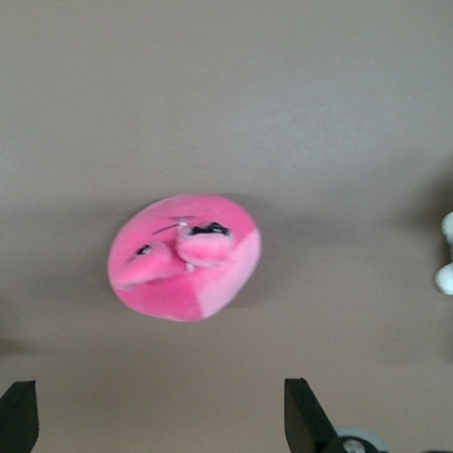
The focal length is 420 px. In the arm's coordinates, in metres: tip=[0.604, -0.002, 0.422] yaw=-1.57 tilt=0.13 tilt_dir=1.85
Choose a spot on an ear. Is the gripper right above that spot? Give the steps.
Ear: pixel (149, 264)
Going straight down, the gripper lands at: (207, 259)
Offset right in the image ≈ -0.053 m
Offset up in the image ≈ -0.003 m
Image right, in the arm's axes = (cos(yaw), sin(yaw)) = (cos(-1.57), sin(-1.57)) = (0.001, -1.000)
Image up, in the arm's axes = (-sin(yaw), cos(yaw)) = (1.000, 0.001)
Move = offset right * image right + offset up * image up = -0.053 * (0.001, -1.000) + (-0.003) * (1.000, 0.001) = (-0.003, 0.053) m
Target = tip + move = (0.604, -0.002) + (-0.003, 0.053) = (0.601, 0.051) m
Length of the move = sqrt((-0.003)^2 + 0.053^2) = 0.053 m
Lined up (within 0.02 m)? 0.053 >= 0.02, so no
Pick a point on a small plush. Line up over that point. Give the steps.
Small plush: pixel (185, 254)
Going straight down, the gripper lands at: (207, 259)
Offset right in the image ≈ -0.022 m
Offset up in the image ≈ 0.004 m
Image right, in the arm's axes = (cos(yaw), sin(yaw)) = (cos(-1.57), sin(-1.57)) = (0.001, -1.000)
Image up, in the arm's axes = (-sin(yaw), cos(yaw)) = (1.000, 0.001)
Move = offset right * image right + offset up * image up = -0.022 * (0.001, -1.000) + 0.004 * (1.000, 0.001) = (0.004, 0.022) m
Target = tip + move = (0.604, -0.002) + (0.004, 0.022) = (0.608, 0.020) m
Length of the move = sqrt(0.004^2 + 0.022^2) = 0.022 m
Lined up already (within 0.02 m)? 0.022 >= 0.02, so no
